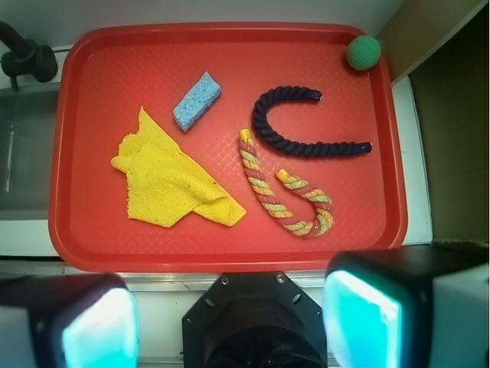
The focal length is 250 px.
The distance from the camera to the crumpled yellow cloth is 27.0 cm.
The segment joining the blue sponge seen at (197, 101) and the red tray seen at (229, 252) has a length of 17.3 cm.
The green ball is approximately 4.0 cm in width.
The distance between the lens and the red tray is 27.8 cm.
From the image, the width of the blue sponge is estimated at 3.0 cm.
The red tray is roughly 39.7 cm across.
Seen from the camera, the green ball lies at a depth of 28.0 cm.
